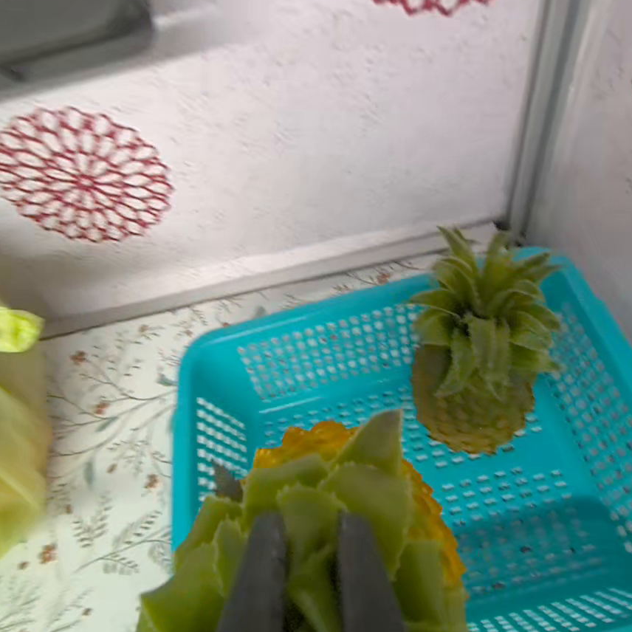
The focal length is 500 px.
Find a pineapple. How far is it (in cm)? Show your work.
Pixel: (488, 326)
Opposite edges: (420, 340), (552, 340)
Size in the image = 552 − 420 = 132 px
Physical size ≈ 8.7 cm
Depth = focal length × physical size / size in the image = 500 × 8.7 / 132 = 33.0 cm
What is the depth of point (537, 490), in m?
0.426
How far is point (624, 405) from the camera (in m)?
0.367
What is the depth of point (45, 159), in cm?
48.7
